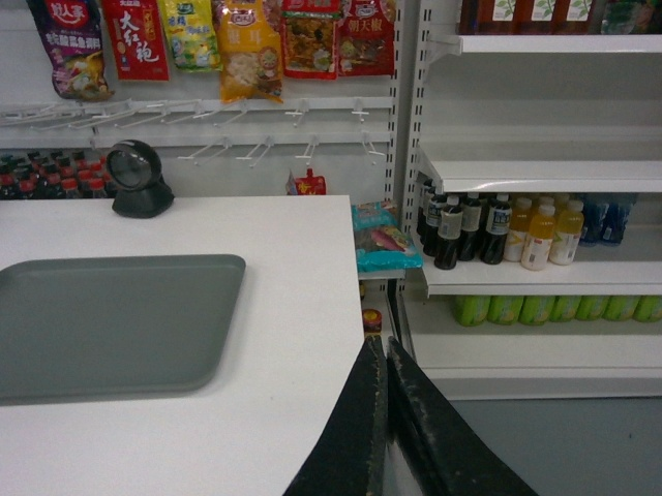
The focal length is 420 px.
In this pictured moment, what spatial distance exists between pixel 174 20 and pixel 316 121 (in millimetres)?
437

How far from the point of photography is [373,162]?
50.59 inches

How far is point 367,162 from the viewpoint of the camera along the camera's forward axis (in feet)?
4.213

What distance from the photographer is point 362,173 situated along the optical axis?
129.8 centimetres

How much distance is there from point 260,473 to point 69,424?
0.625 feet

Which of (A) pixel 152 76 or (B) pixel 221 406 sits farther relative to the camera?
(A) pixel 152 76

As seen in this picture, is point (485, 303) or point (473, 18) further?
point (485, 303)

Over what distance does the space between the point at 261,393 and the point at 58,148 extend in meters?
1.190

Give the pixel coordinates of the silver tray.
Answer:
[109,326]

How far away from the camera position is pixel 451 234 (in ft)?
3.630

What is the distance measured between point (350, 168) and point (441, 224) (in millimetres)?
354

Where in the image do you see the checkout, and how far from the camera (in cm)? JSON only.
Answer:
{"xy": [279, 300], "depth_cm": 54.1}

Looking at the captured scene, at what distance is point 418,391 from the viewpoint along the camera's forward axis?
79 millimetres

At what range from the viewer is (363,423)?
0.071m

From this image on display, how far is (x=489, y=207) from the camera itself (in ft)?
3.658

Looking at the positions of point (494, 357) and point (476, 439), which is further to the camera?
point (494, 357)

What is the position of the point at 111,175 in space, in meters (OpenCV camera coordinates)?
(-0.412, -0.146, 0.746)

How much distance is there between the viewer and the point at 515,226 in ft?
3.732

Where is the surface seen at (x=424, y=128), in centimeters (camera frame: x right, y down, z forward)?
(25.7, -37.8, 122.9)
